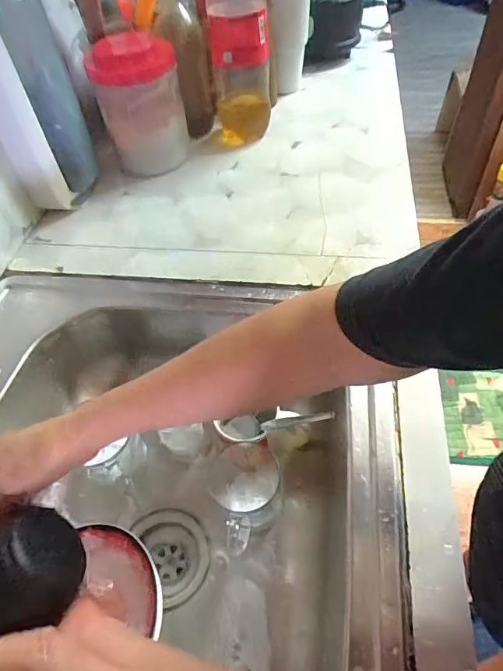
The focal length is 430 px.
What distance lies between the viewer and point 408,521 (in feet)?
1.291

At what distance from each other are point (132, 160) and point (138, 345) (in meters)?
0.386

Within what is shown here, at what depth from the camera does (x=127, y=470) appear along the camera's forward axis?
0.574 m

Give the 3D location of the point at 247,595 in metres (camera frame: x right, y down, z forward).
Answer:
(-0.005, 0.292, 0.489)

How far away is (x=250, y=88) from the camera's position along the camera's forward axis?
2.633 ft

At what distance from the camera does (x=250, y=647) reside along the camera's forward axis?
45.9 cm

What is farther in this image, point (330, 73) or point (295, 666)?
point (330, 73)

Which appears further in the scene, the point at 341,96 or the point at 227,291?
the point at 341,96

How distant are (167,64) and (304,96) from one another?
361 millimetres

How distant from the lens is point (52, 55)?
0.619 metres

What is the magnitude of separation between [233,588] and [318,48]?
102.0cm

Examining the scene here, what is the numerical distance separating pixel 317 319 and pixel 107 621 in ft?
0.880

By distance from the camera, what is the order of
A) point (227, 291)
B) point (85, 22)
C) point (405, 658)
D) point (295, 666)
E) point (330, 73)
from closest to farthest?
point (405, 658), point (295, 666), point (227, 291), point (85, 22), point (330, 73)

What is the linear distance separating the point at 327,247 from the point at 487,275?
398 mm

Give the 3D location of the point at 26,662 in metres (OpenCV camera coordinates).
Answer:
(-0.151, 0.220, 0.291)

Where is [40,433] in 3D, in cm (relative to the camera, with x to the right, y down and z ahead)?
(-16.2, 7.5, 33.5)

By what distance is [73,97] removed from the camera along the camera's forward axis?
66.4 centimetres

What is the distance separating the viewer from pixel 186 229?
0.689 m

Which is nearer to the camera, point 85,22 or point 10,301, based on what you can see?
point 10,301

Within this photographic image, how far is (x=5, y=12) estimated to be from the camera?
0.549 m

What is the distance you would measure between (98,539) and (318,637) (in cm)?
24.7

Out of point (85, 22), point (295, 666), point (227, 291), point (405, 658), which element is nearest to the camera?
point (405, 658)

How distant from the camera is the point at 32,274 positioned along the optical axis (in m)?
0.640
